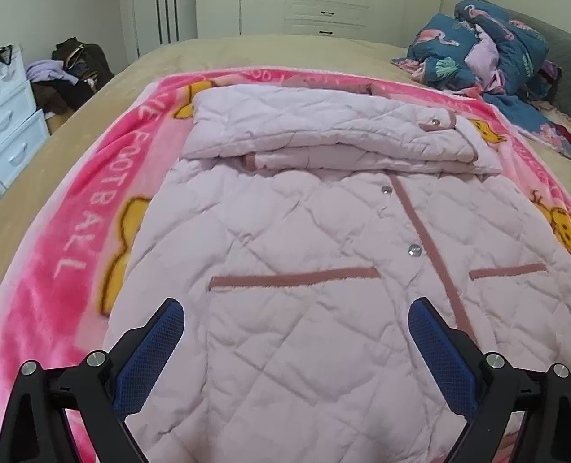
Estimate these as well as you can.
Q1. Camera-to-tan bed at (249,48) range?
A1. The camera sees the tan bed at (249,48) at a depth of 1033 mm.

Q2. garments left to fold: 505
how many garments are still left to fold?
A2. there are 505 garments left to fold.

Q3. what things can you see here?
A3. there's a pale pink quilted jacket, a bright pink patterned blanket, a beige bed, a bunched blue floral quilt and some dark items off to the left.

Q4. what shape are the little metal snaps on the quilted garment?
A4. small and round

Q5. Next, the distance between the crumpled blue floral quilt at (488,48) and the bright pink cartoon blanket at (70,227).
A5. Taking depth into account, the crumpled blue floral quilt at (488,48) and the bright pink cartoon blanket at (70,227) are 1408 mm apart.

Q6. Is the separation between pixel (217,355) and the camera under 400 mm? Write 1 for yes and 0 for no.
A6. 1

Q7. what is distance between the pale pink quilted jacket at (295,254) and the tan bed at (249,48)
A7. The segment joining the pale pink quilted jacket at (295,254) and the tan bed at (249,48) has a length of 1164 mm.

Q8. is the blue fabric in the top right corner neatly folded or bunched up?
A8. it's bunched up in a messy heap.

